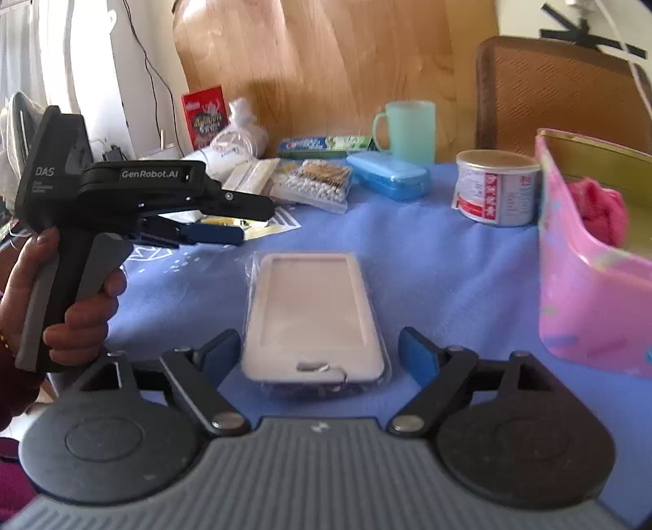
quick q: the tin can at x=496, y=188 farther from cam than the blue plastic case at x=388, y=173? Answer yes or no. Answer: no
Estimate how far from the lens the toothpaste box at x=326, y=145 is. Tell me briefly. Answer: Around 53.8 centimetres.
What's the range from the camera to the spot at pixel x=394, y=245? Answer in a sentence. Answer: I'd estimate 23.8 centimetres.
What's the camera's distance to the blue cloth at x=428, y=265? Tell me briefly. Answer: Looks like 20.6 centimetres.
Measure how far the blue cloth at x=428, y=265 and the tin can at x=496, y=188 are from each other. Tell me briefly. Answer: Estimated: 9.9 centimetres.
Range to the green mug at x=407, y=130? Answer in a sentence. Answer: It's about 41.9 centimetres away.
